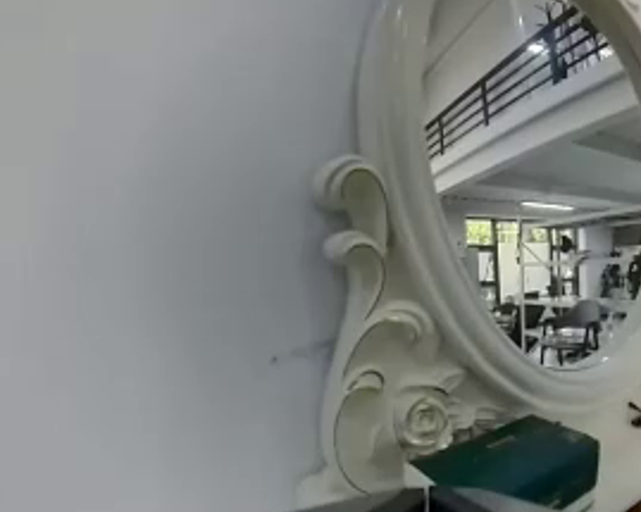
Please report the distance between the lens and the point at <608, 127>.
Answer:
Depth: 273.6 cm.
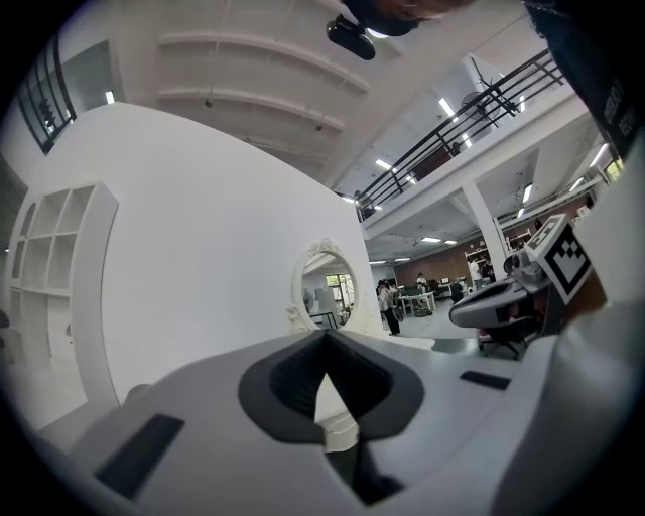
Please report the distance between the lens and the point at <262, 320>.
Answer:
Depth: 81.7 cm.
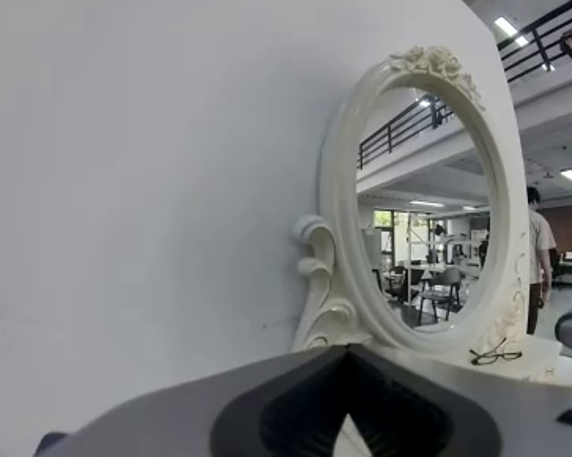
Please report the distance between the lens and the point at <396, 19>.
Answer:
Depth: 45.3 cm.
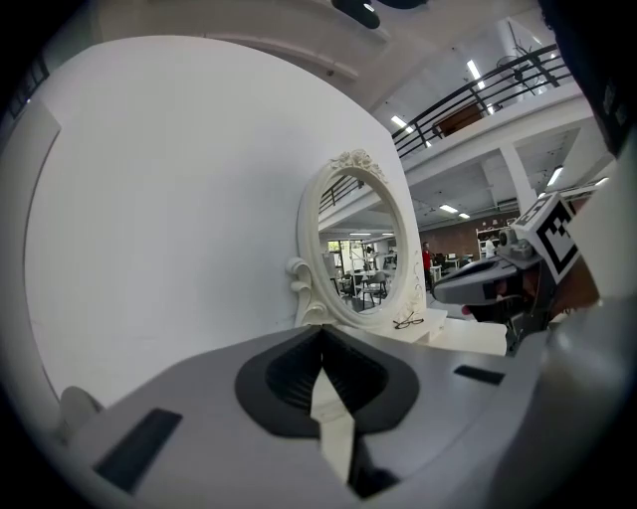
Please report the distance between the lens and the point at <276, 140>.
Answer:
Depth: 43.9 cm.
